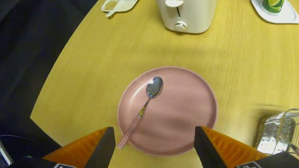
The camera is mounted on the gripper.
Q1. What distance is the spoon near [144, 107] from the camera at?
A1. About 14 in.

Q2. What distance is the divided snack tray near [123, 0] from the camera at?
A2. About 21 in.

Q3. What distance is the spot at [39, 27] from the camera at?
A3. About 28 in.

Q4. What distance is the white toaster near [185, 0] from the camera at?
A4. About 11 in.

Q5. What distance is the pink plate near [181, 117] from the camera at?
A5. About 13 in.

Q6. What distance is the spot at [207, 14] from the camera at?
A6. About 13 in.

